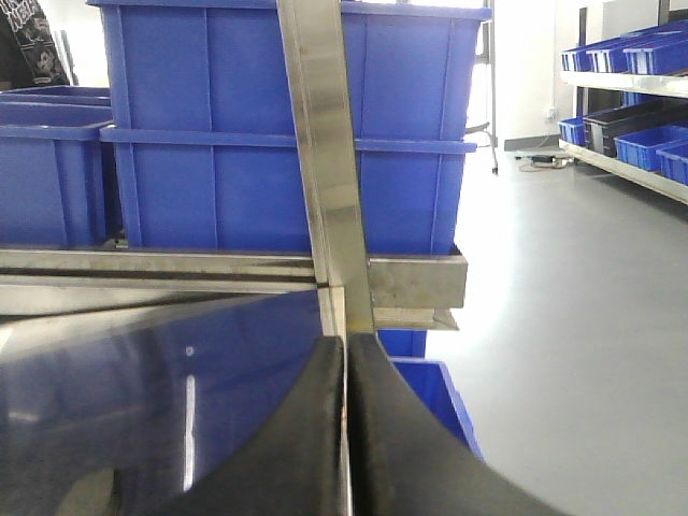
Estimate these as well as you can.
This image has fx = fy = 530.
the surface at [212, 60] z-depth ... 644mm.
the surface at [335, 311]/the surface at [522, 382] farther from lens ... The surface at [522, 382].
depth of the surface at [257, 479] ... 67mm.
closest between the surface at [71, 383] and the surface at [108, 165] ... The surface at [71, 383].
